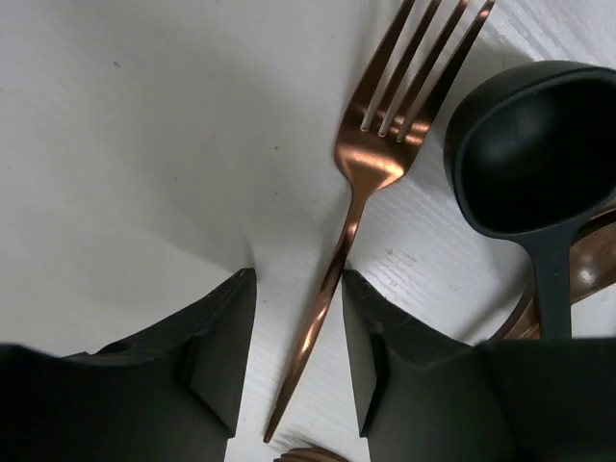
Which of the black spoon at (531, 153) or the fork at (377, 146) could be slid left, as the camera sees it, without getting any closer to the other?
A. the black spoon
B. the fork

B.

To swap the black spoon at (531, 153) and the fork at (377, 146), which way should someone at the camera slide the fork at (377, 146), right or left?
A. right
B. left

A.

